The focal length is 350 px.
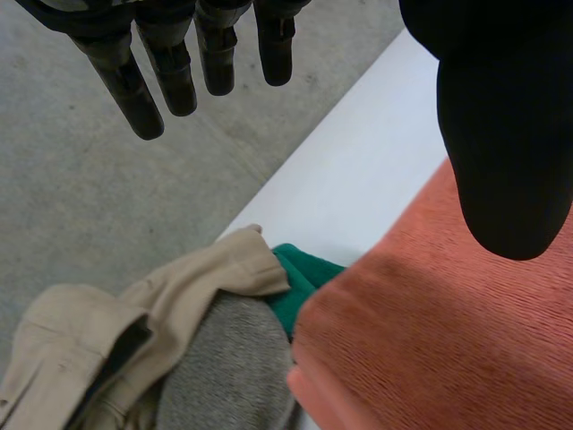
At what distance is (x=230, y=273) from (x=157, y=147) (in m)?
0.412

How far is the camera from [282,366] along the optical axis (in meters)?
0.240

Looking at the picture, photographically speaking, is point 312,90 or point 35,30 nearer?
point 35,30

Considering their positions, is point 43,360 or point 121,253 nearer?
point 43,360

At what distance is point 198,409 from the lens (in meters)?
0.203

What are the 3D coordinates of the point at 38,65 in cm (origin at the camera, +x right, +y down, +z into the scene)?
(-37.2, -22.7, 51.9)

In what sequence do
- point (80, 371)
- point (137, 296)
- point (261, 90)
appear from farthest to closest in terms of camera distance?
point (261, 90)
point (137, 296)
point (80, 371)

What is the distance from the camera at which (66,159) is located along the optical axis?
0.552 metres

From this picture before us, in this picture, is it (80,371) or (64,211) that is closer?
(80,371)

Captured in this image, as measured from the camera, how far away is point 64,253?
57.0 centimetres

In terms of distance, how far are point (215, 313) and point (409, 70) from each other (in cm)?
49.2

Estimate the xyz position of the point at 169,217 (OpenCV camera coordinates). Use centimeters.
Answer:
(-21.0, -0.1, 62.8)

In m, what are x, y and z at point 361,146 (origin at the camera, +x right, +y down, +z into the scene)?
(0.101, -0.098, 0.479)

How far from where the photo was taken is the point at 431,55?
1.732 feet

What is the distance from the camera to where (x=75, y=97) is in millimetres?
544

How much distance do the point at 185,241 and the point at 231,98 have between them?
0.896 ft

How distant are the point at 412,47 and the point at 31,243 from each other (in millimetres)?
721

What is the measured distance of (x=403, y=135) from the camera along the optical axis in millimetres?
414

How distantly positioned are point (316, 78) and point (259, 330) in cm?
58.0

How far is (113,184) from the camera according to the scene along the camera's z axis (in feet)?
1.914

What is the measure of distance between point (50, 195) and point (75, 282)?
0.486 feet

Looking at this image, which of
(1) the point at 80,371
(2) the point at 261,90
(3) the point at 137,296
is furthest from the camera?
(2) the point at 261,90

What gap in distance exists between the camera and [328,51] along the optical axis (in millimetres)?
700
